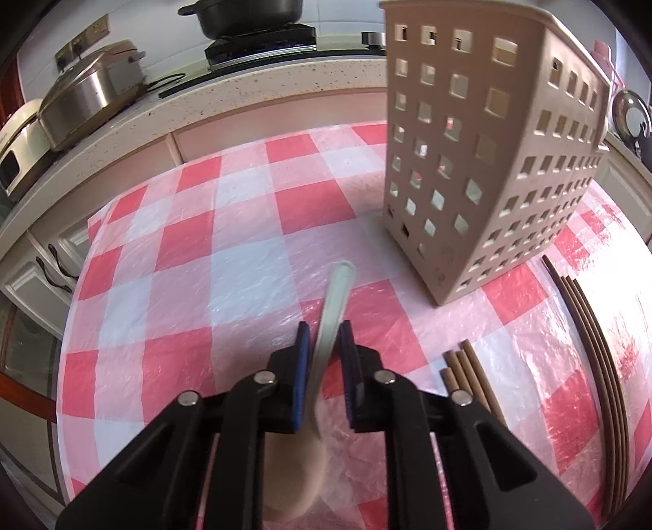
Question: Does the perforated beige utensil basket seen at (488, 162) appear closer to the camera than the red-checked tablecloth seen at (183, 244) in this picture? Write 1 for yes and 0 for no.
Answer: 1

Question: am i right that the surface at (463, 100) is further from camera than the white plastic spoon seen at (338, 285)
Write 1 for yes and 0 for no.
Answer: 0

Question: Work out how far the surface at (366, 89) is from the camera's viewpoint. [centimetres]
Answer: 25.9

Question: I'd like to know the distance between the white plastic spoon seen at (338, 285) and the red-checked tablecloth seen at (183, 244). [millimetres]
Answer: 133

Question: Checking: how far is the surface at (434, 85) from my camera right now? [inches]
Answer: 2.8

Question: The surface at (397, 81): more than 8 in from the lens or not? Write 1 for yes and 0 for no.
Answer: 0

